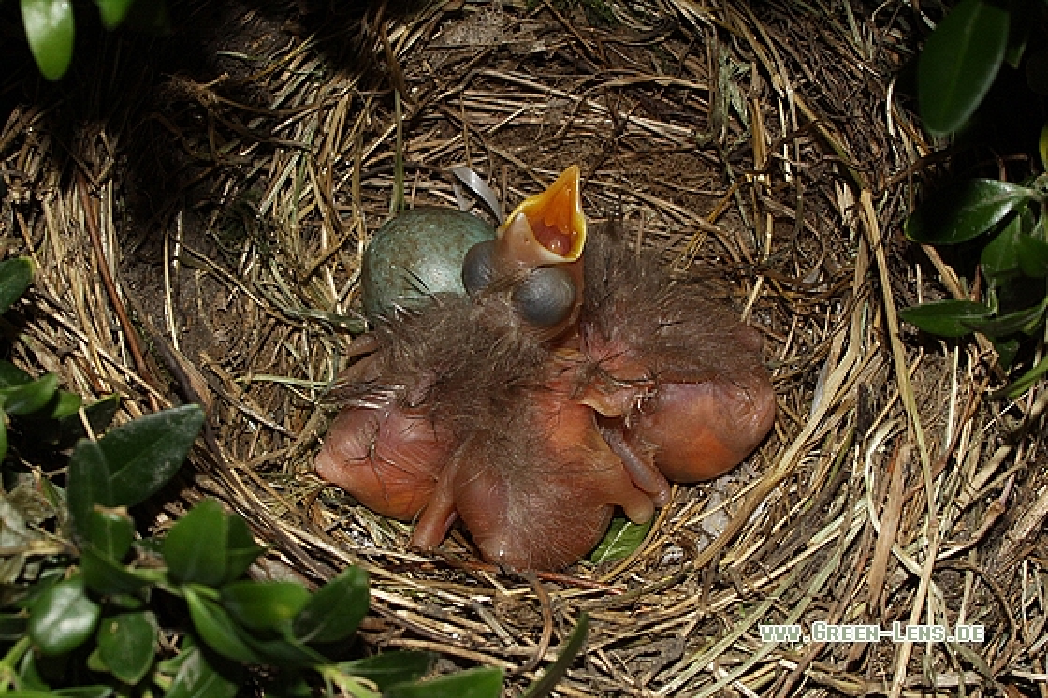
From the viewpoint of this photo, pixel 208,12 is 300 mm away.
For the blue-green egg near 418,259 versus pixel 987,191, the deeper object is the blue-green egg near 418,259.
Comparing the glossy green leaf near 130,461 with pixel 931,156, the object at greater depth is pixel 931,156.
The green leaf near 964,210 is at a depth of 260 mm.
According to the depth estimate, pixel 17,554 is 222 mm from the camera.
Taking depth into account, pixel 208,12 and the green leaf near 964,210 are 144 mm apart.
